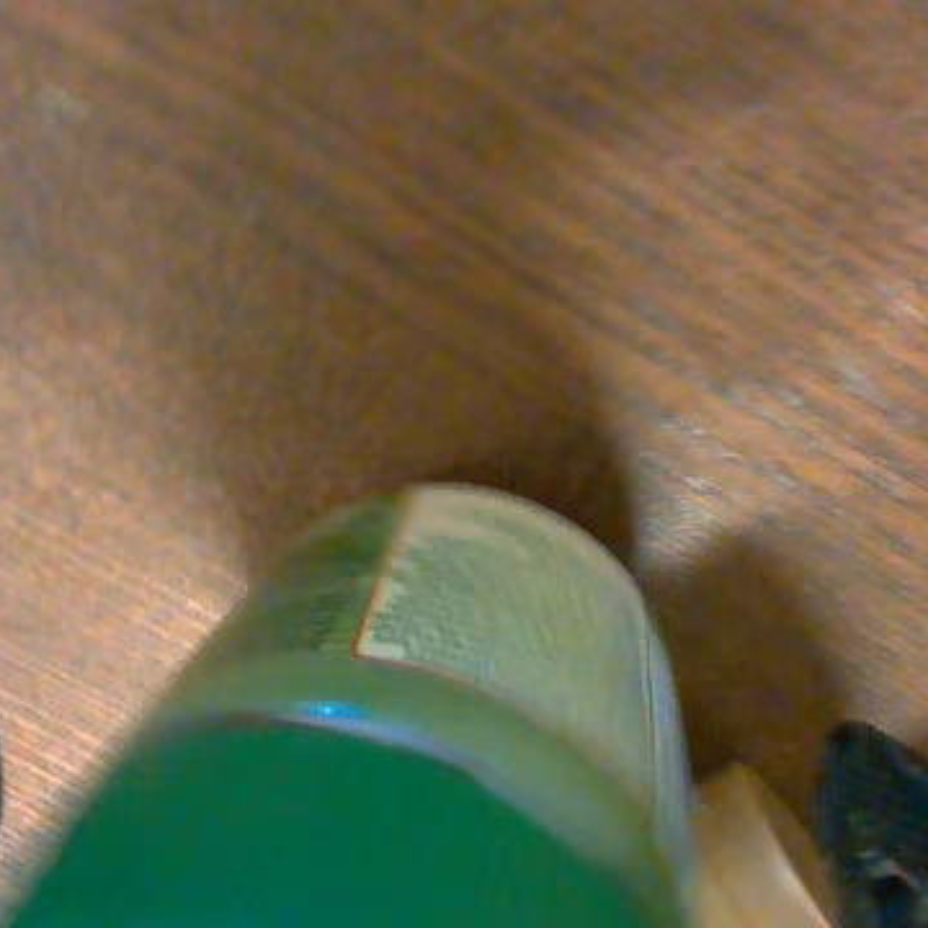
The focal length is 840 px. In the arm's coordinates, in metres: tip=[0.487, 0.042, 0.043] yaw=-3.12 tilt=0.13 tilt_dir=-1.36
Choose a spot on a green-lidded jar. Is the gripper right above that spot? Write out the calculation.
Green-lidded jar: at (400, 764)
Where the gripper would land: (392, 580)
Gap right in the picture ≈ 0.002 m
Gap up in the picture ≈ 0.017 m, ignoring height (the point only appears below the landing spot because of the viewpoint)
Picture right, in the arm's axes = (cos(yaw), sin(yaw)) = (cos(-3.12), sin(-3.12)) = (-1.000, -0.022)
Picture up, in the arm's axes = (-sin(yaw), cos(yaw)) = (0.022, -1.000)
Move = gap right × picture right + gap up × picture up = 0.002 × (-1.000, -0.022) + 0.017 × (0.022, -1.000) = (-0.002, -0.017) m
Target = tip + move = (0.487, 0.042) + (-0.002, -0.017) = (0.485, 0.025) m
Distance to move = √((-0.002)² + (-0.017)²) = 0.017 m
Lined up (within 0.02 m)? 0.017 < 0.02, so yes
